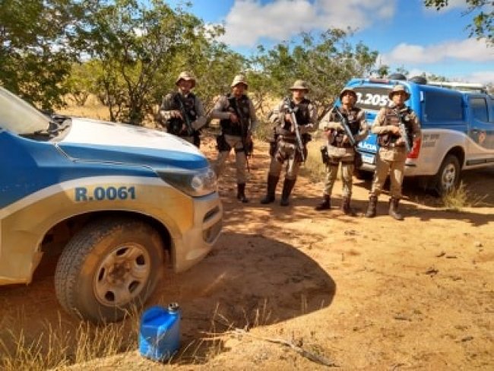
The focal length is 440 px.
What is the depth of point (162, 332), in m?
2.660
